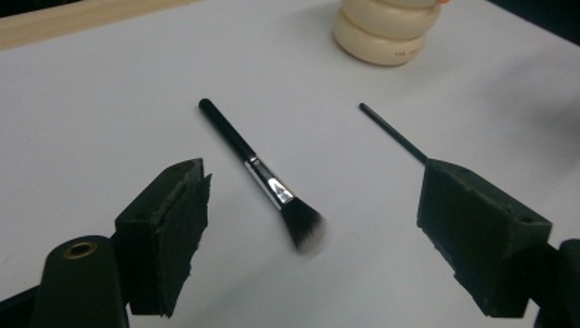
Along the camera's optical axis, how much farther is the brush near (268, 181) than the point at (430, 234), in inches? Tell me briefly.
5.2 inches.

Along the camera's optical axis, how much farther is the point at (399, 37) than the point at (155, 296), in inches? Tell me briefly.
9.4 inches.

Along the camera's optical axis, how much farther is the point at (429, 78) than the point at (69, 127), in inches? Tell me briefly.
3.9 inches.

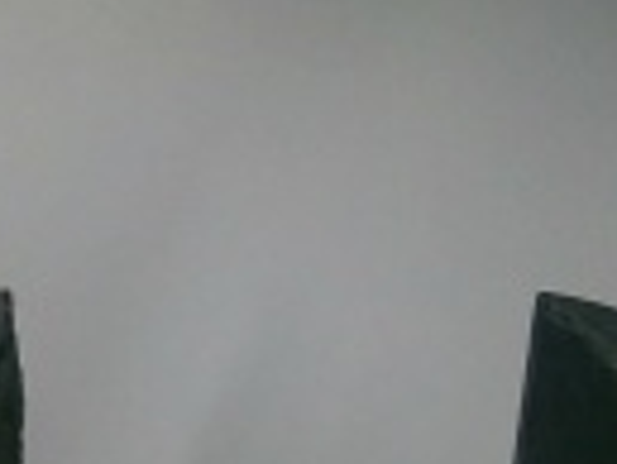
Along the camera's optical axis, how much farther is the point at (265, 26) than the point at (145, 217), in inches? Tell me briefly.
1.8 inches.

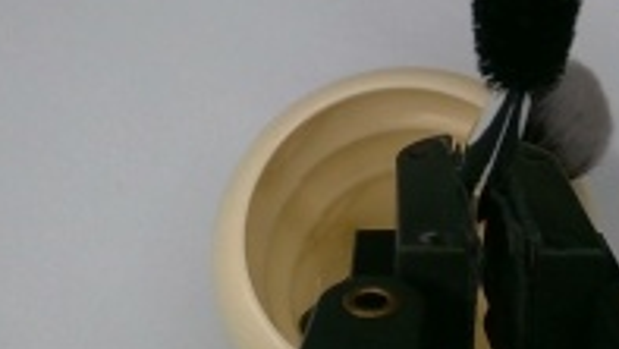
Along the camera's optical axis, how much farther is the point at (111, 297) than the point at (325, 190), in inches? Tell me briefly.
3.4 inches.

